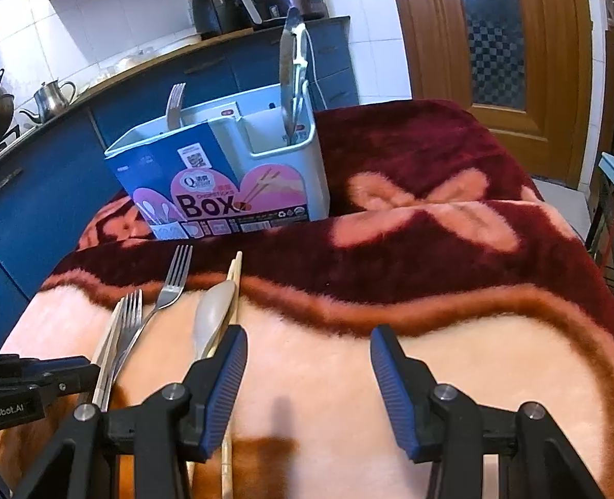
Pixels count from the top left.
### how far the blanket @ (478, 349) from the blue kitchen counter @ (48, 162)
About 81.9cm.

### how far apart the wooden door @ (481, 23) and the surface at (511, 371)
Looks like 141.6cm.

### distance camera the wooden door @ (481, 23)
Depth: 90.8cm.

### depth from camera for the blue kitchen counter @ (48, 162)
Depth: 52.2cm.

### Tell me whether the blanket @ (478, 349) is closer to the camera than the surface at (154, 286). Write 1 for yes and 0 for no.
1

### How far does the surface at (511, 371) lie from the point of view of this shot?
The depth is 12.5cm.

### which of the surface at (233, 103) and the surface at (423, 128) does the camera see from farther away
The surface at (423, 128) is further away.

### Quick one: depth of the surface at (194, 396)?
Its depth is about 7.2cm.

